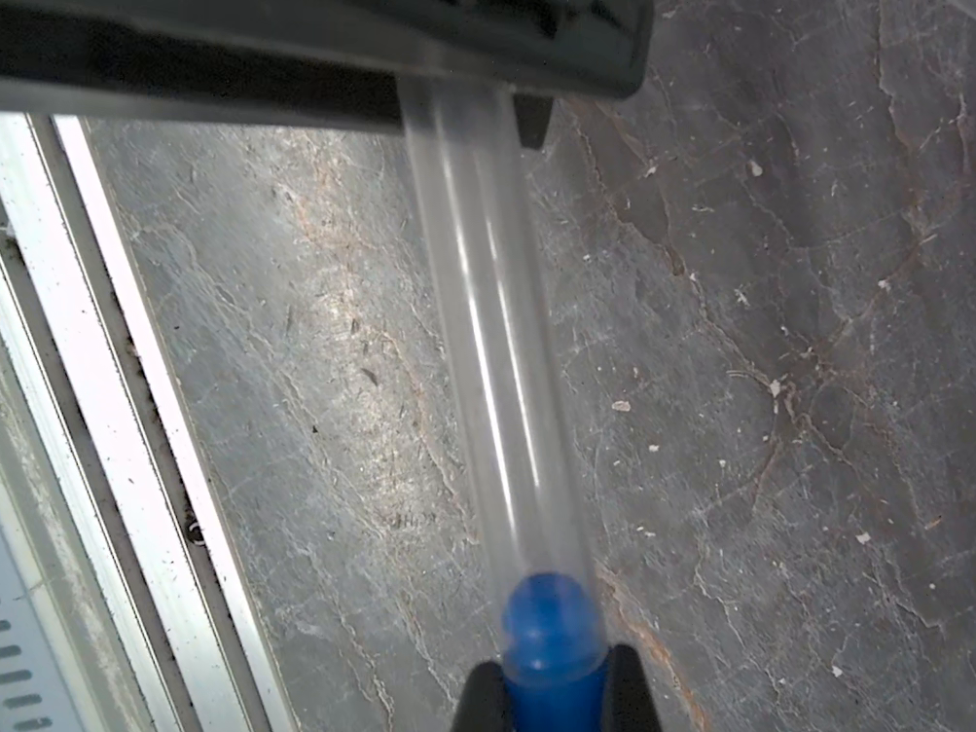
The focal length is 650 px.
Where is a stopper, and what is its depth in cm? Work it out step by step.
Location: (553, 681)
Edges: (505, 674), (603, 674)
Size in the image = 603 - 505 = 98 px
Real size ≈ 1.3 cm
Depth = focal length × real size / size in the image = 650 × 1.3 / 98 = 8.6 cm
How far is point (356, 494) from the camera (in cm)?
25.0
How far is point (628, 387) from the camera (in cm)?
23.6
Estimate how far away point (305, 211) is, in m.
0.230
